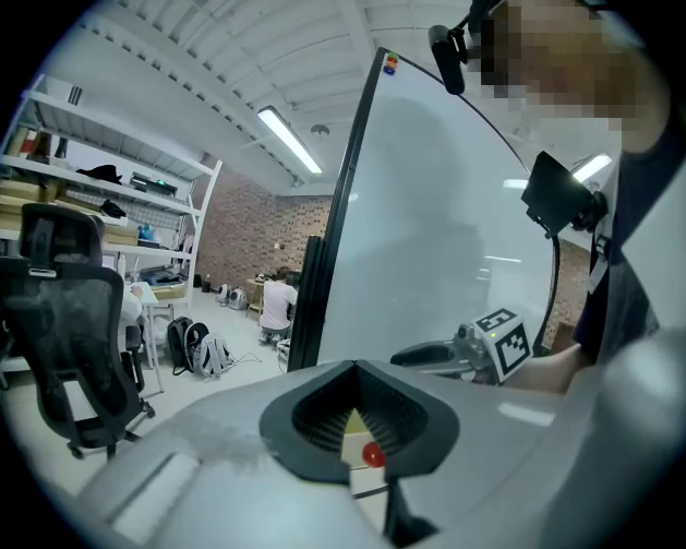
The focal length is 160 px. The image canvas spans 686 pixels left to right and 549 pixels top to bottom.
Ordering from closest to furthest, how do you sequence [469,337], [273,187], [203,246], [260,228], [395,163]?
[469,337], [395,163], [273,187], [260,228], [203,246]

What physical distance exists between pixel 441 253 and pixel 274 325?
7.026 ft

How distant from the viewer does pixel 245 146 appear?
71.00 inches

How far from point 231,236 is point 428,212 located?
4147 mm

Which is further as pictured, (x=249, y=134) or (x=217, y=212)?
(x=217, y=212)

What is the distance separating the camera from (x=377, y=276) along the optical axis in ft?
0.779

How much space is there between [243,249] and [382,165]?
3.739m

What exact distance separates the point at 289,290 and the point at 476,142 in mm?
2104

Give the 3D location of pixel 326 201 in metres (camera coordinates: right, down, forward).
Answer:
(-0.289, -1.280, 2.745)

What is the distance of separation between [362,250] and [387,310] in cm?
10.0

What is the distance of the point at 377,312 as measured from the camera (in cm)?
24.1

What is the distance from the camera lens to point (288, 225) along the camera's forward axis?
2.954 metres

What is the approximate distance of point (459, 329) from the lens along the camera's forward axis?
22.7 centimetres

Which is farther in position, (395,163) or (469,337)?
(395,163)

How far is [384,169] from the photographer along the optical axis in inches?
9.02

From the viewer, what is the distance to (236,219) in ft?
10.837

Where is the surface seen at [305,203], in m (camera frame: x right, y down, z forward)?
(-0.682, -1.300, 2.859)

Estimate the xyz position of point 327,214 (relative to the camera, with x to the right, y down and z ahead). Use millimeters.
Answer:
(-264, -1032, 2739)

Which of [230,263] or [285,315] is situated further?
[230,263]

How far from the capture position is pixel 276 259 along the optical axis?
3.018 m

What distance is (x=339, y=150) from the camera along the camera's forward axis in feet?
6.514

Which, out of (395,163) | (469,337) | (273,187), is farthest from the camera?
(273,187)

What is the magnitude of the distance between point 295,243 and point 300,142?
1.711 m
